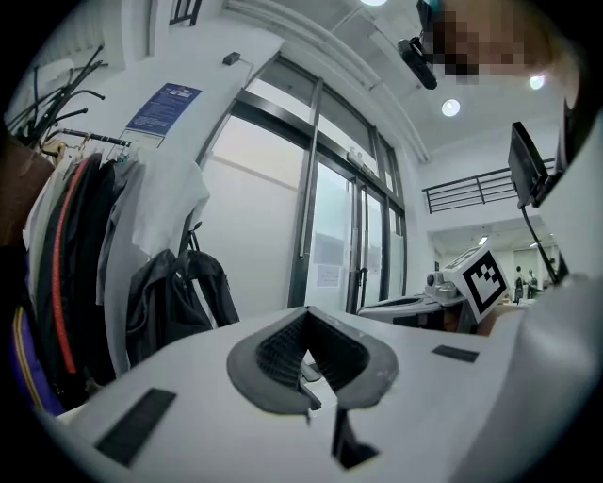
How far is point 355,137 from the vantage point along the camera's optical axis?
7.065ft

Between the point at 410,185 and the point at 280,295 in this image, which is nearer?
the point at 280,295

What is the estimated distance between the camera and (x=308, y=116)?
1.513 metres

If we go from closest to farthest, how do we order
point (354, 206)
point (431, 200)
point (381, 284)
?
point (354, 206)
point (381, 284)
point (431, 200)

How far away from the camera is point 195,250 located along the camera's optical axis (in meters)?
0.486

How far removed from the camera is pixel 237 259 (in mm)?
976

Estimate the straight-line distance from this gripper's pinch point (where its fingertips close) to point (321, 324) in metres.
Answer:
0.026

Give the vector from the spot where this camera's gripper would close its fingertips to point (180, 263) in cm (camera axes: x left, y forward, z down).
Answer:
(37.3, 23.2, 2.1)

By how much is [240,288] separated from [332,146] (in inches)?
70.70

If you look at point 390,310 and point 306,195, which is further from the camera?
point 306,195

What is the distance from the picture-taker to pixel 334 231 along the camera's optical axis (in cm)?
152.1

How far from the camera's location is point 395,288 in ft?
7.599

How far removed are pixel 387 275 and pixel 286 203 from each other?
188.6 centimetres

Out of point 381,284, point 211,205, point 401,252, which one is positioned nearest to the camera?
point 211,205

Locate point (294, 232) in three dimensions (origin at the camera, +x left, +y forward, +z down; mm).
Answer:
(83, 1259, -54)

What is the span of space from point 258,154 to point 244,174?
0.272m

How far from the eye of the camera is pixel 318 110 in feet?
5.120

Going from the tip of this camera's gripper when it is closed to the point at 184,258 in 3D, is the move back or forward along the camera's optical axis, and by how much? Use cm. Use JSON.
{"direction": "forward", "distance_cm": 25.2}

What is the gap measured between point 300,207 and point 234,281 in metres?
0.837

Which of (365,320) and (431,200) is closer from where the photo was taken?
(365,320)

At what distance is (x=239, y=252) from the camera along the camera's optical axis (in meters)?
0.988

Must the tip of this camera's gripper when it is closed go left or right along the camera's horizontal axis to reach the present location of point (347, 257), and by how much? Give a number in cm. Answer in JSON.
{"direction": "right", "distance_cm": 49.2}

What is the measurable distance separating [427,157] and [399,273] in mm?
3828

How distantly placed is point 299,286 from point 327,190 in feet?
3.469

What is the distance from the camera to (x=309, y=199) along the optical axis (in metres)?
1.300

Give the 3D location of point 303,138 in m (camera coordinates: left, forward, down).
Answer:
(-0.001, 1.400, -1.123)

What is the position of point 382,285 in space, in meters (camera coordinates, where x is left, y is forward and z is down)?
(-1.229, 2.017, 0.736)
